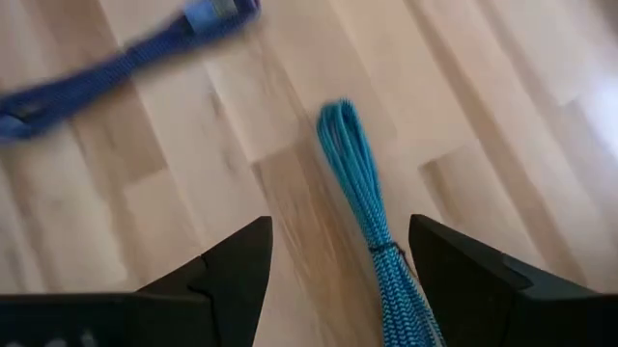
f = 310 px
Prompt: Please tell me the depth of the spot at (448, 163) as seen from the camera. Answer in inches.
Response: 7.4 in

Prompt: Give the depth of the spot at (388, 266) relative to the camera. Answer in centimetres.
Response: 17.2 cm

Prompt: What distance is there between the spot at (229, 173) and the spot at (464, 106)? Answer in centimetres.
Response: 14.9 cm

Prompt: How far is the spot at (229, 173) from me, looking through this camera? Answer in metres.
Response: 0.182 m

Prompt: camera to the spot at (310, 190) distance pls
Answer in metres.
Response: 0.183 m

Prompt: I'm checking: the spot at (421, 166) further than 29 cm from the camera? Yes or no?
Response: no

